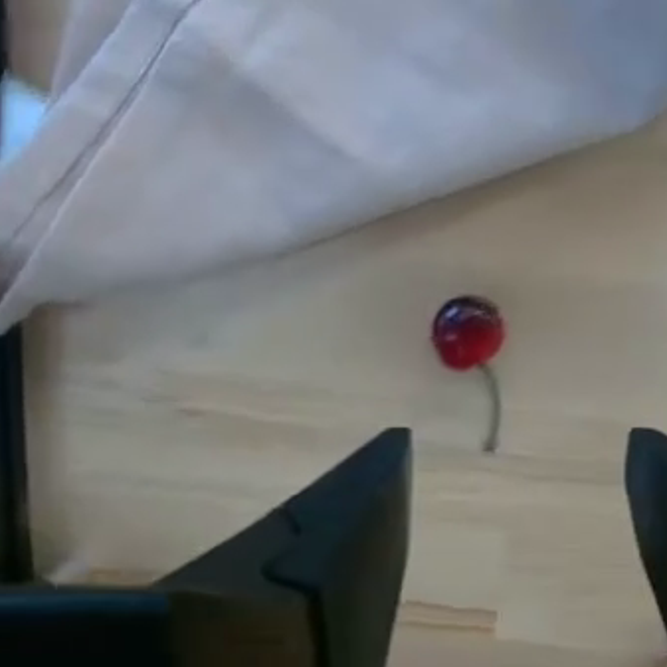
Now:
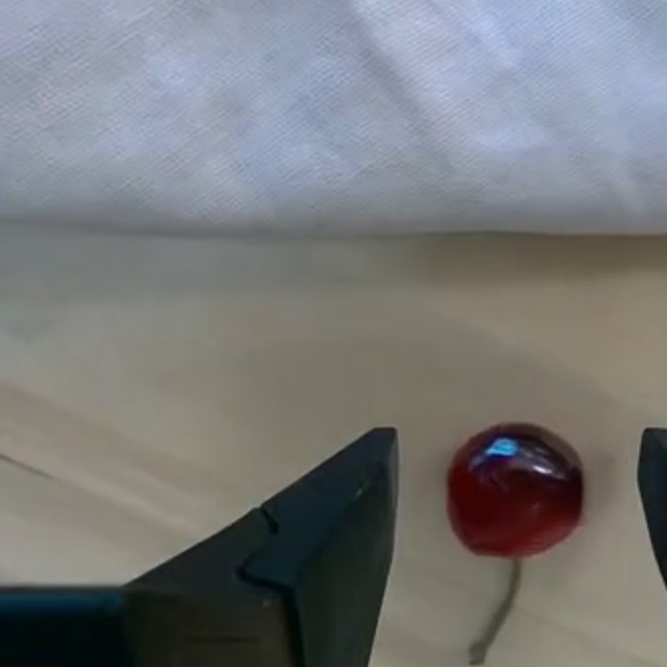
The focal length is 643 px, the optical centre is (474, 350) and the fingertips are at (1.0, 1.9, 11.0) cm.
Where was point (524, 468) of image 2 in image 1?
[468, 316]
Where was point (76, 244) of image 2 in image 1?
[216, 284]
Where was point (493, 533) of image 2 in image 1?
[463, 354]
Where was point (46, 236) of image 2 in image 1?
[200, 285]
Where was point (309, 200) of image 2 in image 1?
[313, 220]
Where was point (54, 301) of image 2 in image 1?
[215, 319]
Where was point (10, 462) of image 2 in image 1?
[226, 416]
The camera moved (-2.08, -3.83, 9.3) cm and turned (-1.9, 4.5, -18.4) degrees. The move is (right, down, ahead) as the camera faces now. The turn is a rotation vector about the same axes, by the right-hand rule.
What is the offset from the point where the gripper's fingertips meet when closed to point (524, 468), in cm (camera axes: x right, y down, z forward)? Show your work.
In image 1: (468, 316)
Lens distortion: small
Corrected for the turn = (468, 316) rotated by (1.9, -4.5, 18.4) degrees = (433, 287)
Shift in y = 287 - 468 = -181 px
Pixels from centre = 287 - 350 = -63 px
Depth = (focal length × move down - pixels from centre × move ahead) / shift = (643 × (-3.83) - (-63) × 9.3) / (-181) = (-2462.69 - (-585.9)) / (-181) = -1876.79 / (-181) = 10.4 cm
Right of the camera = (x - centre x) × depth / focal length = (524 - 474) × 10.4 / 643 = 0.8 cm
Down from the camera = (y - centre y) × depth / focal length = (468 - 350) × 10.4 / 643 = 1.9 cm
Offset = (right, down, depth) - fingertips = (0.8, 1.9, 10.4) - (1.0, 1.9, 11.0) = (-0.2, 0.0, -0.6) cm
Would closing now pinch that exact spot? yes
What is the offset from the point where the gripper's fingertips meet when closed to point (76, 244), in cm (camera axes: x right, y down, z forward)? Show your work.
In image 1: (216, 284)
Lens distortion: small
Corrected for the turn = (216, 284) rotated by (1.9, -4.5, 18.4) degrees = (194, 170)
Shift in x = 194 - 76 = 118 px
Pixels from centre = 194 - 474 = -280 px
Depth = (focal length × move right - pixels from centre × move ahead) / shift = (643 × (-2.08) - (-280) × 9.3) / 118 = (-1337.44 - (-2604)) / 118 = 1266.56 / 118 = 10.7 cm
Right of the camera = (x - centre x) × depth / focal length = (76 - 474) × 10.7 / 643 = -6.6 cm
Down from the camera = (y - centre y) × depth / focal length = (244 - 350) × 10.7 / 643 = -1.8 cm
Offset = (right, down, depth) - fingertips = (-6.6, -1.8, 10.7) - (1.0, 1.9, 11.0) = (-7.6, -3.7, -0.3) cm
Would closing now pinch that exact spot? no
